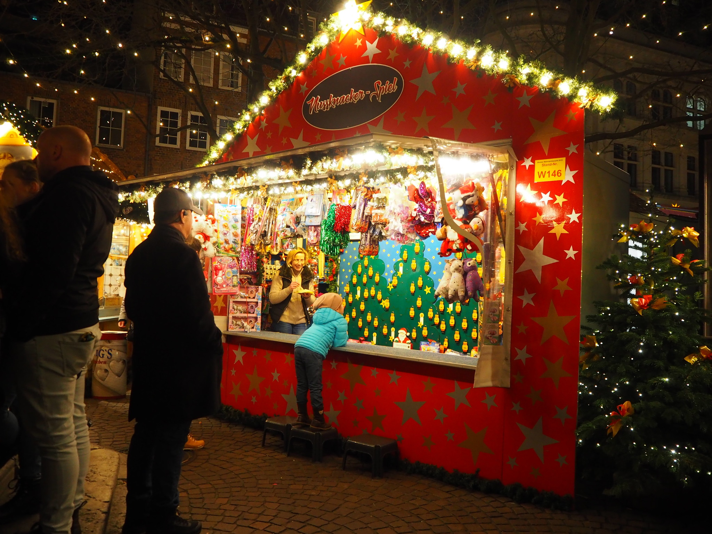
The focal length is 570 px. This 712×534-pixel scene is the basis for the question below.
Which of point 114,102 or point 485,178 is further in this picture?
point 114,102

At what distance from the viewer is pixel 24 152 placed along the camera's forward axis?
5508 millimetres

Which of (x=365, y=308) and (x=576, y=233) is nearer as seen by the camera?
(x=576, y=233)

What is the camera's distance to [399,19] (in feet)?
21.0

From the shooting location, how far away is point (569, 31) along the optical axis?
1041 centimetres

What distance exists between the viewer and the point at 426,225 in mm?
6969

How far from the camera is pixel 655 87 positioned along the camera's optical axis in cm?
1347

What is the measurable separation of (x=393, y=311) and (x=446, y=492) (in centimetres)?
348

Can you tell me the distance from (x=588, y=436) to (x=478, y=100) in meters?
3.30

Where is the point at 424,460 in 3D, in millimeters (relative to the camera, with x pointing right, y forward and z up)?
(687, 5770, -1950)

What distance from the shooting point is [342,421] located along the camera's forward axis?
6.51 m

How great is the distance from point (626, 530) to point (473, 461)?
4.56 feet

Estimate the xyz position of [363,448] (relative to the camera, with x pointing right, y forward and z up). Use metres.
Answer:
(0.07, 5.66, -1.79)

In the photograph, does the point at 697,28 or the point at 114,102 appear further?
the point at 114,102

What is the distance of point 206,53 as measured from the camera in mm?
25719

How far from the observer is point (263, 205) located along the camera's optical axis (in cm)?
831

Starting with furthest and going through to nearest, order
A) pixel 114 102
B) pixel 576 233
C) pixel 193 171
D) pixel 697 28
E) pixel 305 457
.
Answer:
1. pixel 114 102
2. pixel 697 28
3. pixel 193 171
4. pixel 305 457
5. pixel 576 233

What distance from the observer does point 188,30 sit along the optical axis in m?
17.3

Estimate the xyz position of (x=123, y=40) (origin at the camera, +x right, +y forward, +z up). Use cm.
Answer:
(-530, 1307, 515)

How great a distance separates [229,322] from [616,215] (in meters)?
5.30

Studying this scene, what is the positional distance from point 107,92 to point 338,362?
70.2 ft

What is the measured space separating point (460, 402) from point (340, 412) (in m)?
1.59

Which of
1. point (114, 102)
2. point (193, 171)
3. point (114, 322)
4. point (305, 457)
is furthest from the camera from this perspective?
point (114, 102)
